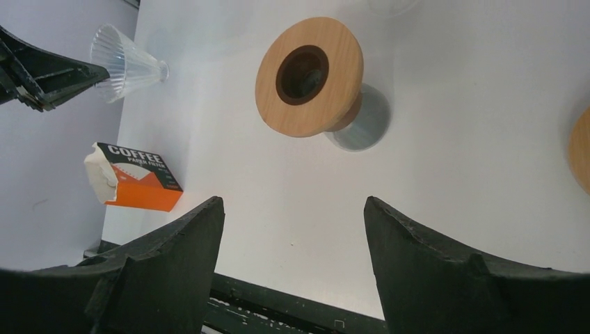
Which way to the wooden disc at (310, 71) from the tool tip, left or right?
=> Right
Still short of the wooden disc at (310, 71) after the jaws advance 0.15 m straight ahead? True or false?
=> True
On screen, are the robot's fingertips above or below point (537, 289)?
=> Above
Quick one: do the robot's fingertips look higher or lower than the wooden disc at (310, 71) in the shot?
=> Lower
